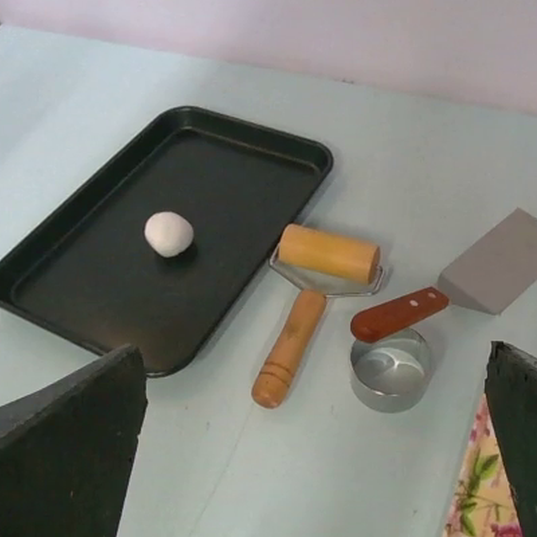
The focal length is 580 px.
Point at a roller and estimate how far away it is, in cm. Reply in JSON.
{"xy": [326, 253], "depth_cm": 55.4}
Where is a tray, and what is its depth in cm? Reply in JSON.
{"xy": [207, 165], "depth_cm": 69.4}
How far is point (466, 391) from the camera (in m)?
0.498
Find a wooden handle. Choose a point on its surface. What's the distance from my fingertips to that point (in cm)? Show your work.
Where the fingertips would meet: at (315, 355), depth ≈ 14.9 cm
Wooden handle: at (278, 369), depth ≈ 49.0 cm
Forward = object depth - fingertip depth = 49.0 - 14.9 = 34.1 cm
Right of the fingertips ≈ -3.2 cm
Down from the fingertips ≈ 5.2 cm
Distance = sqrt(forward^2 + right^2 + down^2) = sqrt(34.1^2 + (-3.2)^2 + 5.2^2) = 34.6 cm
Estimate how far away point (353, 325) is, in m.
0.430
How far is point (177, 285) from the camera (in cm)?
58.2
